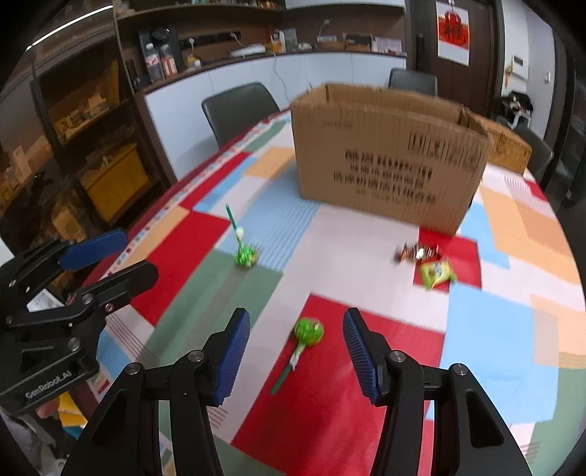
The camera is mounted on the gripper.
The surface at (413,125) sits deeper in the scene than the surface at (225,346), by 9 cm.
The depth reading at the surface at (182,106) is 79 cm.
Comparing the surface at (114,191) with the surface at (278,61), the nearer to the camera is the surface at (114,191).
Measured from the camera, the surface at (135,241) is 32 cm away.
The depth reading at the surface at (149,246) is 31 cm.
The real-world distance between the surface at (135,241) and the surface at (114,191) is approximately 75 cm.
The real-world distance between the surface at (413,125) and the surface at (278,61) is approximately 166 cm.
